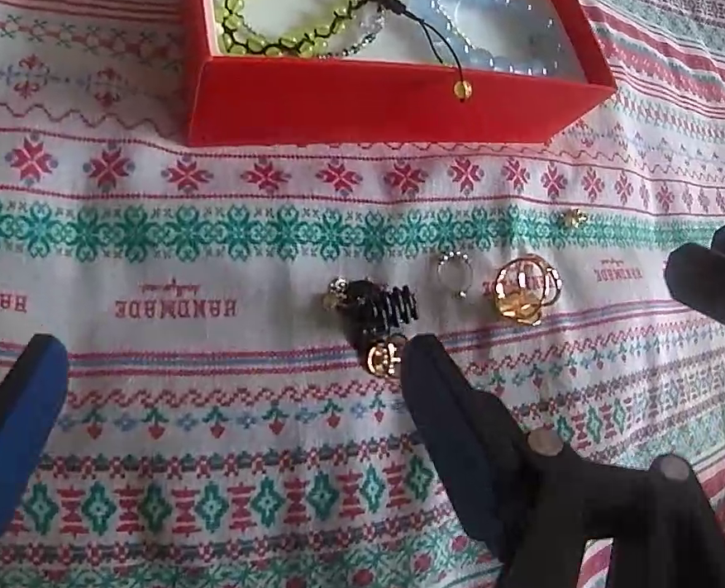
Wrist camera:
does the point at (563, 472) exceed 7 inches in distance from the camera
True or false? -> false
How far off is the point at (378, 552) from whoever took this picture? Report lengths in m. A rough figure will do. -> 0.16 meters
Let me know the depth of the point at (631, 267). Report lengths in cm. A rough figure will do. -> 25 centimeters
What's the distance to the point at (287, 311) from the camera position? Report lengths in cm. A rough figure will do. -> 17 centimeters
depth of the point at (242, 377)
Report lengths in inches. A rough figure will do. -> 6 inches
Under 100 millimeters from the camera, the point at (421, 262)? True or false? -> false
